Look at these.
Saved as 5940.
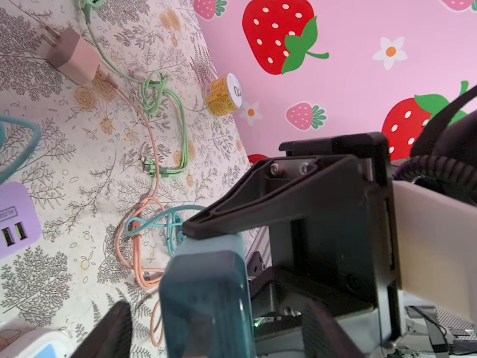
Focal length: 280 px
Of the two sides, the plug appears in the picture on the left.
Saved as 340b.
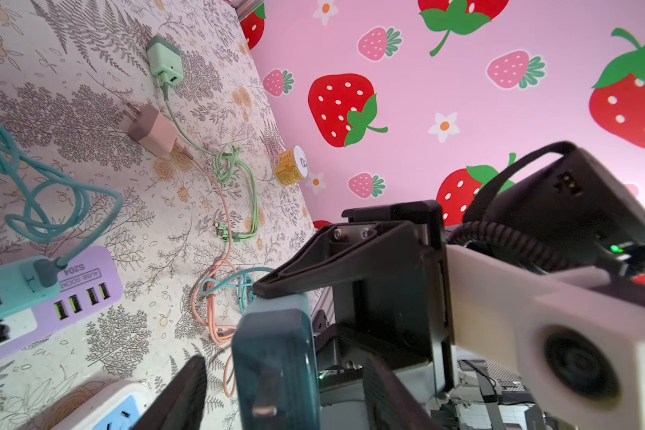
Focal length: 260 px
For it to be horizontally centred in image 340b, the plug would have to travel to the right.
